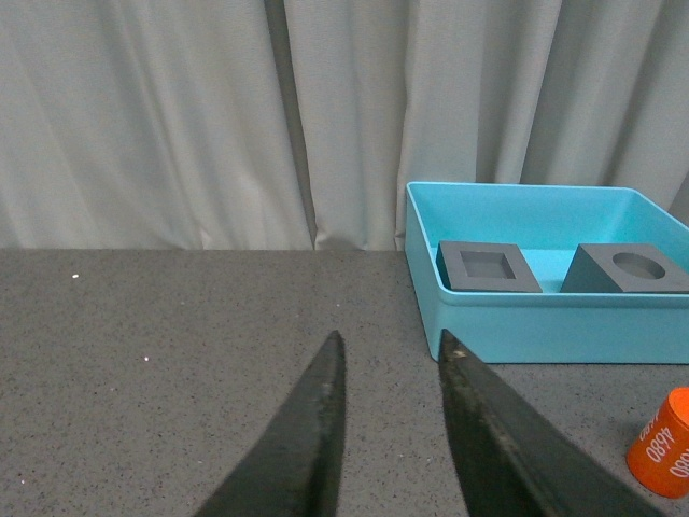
What is the fingertip distance to the square-recess cube at (469,266)? Give it in mm. Tell me briefly. Estimated at 396 millimeters.
How far must the arm move sideways so the gripper is aligned with the blue box at (551,325)? Give it in mm. Tell me briefly. Looks like 192 millimeters right.
What's the approach distance from the fingertips to the blue box at (551,325)? Give it in mm. Tell me briefly. 251 millimeters from the fingertips.
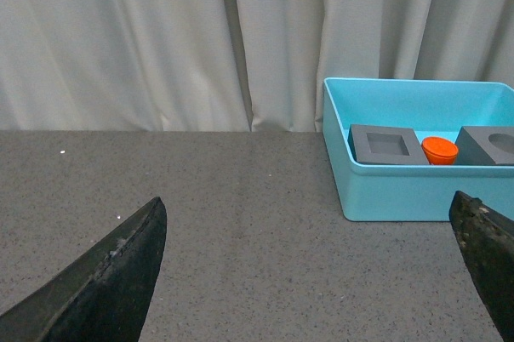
What is the fingertip distance to the blue box at (375,192)? Give it in mm. Tell me briefly. Estimated at 335 millimeters.
